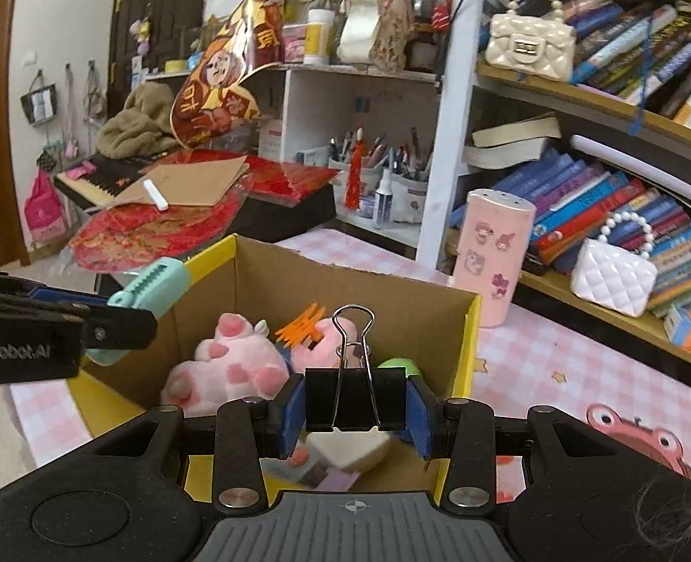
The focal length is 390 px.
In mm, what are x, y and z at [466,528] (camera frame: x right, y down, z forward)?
(18, 37, 48)

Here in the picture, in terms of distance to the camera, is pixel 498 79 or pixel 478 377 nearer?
pixel 478 377

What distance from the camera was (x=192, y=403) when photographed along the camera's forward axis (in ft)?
0.854

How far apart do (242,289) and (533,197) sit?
0.461 meters

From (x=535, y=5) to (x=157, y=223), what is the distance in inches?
27.38

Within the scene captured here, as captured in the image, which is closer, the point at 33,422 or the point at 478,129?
the point at 33,422

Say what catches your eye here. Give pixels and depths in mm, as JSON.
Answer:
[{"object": "teal clip", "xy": [154, 282], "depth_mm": 175}, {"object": "yellow cardboard box", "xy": [471, 356], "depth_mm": 232}, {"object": "black binder clip", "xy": [353, 395], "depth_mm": 129}]

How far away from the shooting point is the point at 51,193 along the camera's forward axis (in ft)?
5.830

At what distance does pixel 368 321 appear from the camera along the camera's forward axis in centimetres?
34.6

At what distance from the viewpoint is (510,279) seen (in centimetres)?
44.9

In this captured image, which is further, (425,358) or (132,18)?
(132,18)

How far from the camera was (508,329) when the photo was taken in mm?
479

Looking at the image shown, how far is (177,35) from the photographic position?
4.412ft

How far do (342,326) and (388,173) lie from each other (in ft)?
1.513

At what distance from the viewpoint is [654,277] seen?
42.6cm

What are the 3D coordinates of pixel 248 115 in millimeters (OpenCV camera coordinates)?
(-218, -371, 804)

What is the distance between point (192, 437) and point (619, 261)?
0.556 meters

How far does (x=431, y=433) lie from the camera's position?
9.2 cm
